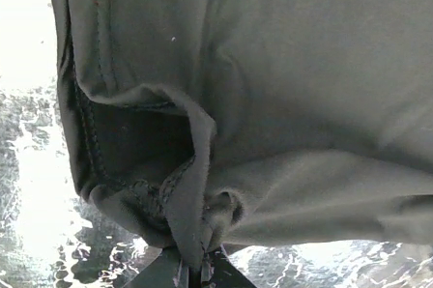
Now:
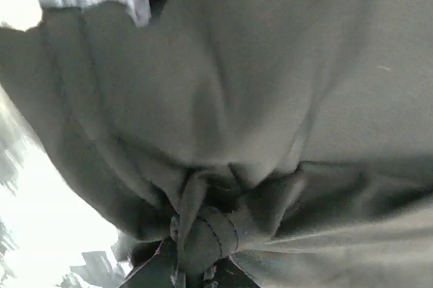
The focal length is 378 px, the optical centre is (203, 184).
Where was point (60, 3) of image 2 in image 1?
out of view
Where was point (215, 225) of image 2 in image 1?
moved
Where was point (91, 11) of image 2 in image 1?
out of view
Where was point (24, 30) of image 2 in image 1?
out of view
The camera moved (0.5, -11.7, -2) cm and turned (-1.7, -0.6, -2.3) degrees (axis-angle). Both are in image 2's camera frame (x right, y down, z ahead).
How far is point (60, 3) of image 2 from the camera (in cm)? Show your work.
Match in image 1: out of view, so can't triangulate
Depth by eye ≈ 8.3 cm
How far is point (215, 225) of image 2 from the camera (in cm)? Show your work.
Match in image 1: it moved, so can't triangulate
Depth by eye ≈ 11.7 cm
